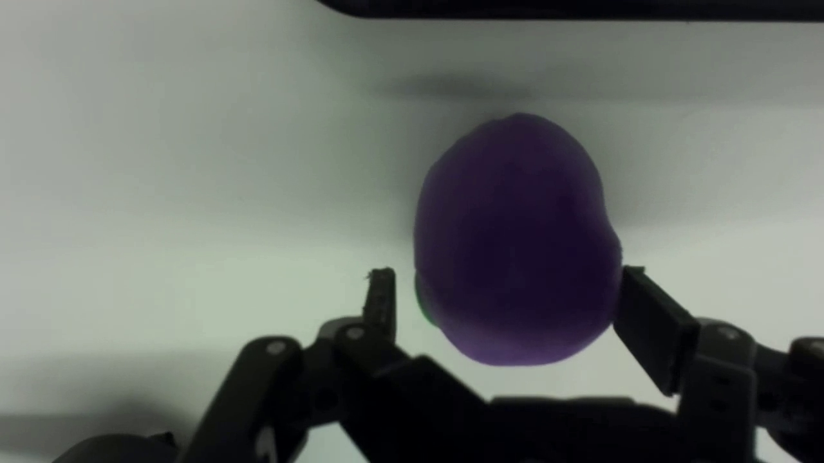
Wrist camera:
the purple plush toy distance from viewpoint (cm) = 12.5
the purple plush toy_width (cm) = 5.7
